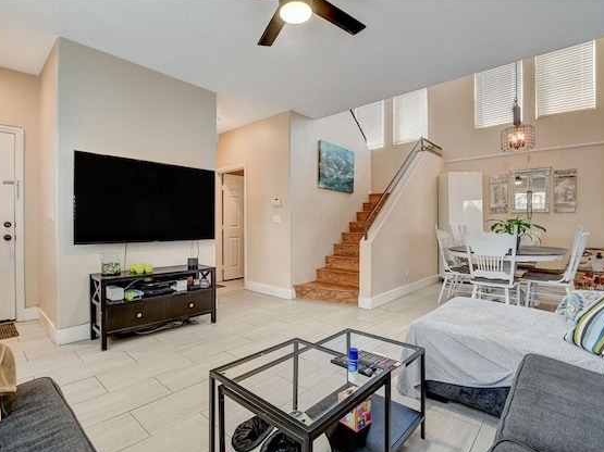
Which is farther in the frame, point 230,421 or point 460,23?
point 460,23

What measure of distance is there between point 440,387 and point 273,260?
10.7ft

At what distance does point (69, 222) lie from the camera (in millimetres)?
2829

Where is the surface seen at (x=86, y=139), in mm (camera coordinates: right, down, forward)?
(-2091, -837, 2915)

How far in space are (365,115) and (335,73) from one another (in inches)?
183

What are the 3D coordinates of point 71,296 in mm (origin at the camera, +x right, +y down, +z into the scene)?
(-2199, 670, 2857)

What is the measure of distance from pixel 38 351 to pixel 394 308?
3940mm

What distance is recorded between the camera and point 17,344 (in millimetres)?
2777

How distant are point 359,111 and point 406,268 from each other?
4544 mm

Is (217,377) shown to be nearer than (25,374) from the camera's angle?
Yes

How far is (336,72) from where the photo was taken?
140 inches

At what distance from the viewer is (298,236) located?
4.88 metres

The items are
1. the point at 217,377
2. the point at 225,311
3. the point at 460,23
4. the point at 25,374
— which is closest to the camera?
the point at 217,377

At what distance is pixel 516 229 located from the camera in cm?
397

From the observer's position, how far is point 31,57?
10.2ft

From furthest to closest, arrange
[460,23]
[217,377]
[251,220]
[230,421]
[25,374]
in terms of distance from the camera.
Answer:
[251,220] → [460,23] → [25,374] → [230,421] → [217,377]

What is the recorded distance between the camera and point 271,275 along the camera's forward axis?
16.3 feet

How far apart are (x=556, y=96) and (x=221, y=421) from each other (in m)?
7.27

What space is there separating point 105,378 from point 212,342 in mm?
944

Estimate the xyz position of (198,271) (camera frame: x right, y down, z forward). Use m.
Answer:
(-1.16, 0.51, 3.42)

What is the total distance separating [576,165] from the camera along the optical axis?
555 centimetres

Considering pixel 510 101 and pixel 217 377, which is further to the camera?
pixel 510 101

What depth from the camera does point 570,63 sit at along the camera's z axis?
563 centimetres
